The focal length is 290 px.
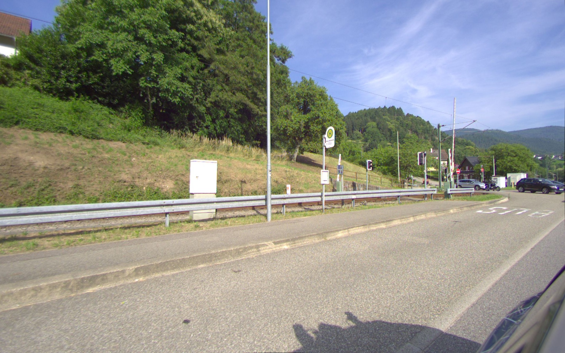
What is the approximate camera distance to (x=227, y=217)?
9002mm

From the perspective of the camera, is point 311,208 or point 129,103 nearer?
point 311,208

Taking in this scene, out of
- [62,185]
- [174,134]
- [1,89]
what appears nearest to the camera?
[62,185]

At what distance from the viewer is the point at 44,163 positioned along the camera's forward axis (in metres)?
14.0

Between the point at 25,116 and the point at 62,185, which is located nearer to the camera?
the point at 62,185

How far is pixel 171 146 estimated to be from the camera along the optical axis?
2014 cm

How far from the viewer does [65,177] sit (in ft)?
46.0

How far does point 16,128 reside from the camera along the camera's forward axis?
15121 millimetres

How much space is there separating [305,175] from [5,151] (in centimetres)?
1831

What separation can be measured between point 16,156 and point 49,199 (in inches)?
111

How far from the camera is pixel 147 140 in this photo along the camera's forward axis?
1918 cm

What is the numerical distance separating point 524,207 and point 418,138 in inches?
2639

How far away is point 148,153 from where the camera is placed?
1798cm

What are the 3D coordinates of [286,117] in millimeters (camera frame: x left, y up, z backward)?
(-812, 5763, -31571)

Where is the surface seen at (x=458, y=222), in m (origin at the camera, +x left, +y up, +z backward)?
(-5.95, -1.57, -9.64)

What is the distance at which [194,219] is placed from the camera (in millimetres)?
8654

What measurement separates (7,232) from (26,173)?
8.73 m

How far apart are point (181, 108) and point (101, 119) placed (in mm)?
6119

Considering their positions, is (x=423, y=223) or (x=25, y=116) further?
(x=25, y=116)

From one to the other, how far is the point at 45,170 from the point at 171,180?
5686 mm

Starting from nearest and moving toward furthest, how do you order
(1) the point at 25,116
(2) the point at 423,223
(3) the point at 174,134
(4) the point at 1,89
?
(2) the point at 423,223
(1) the point at 25,116
(4) the point at 1,89
(3) the point at 174,134

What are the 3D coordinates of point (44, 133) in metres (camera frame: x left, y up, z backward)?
(12.55, 2.04, -15.64)

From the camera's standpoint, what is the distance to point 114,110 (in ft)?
75.8
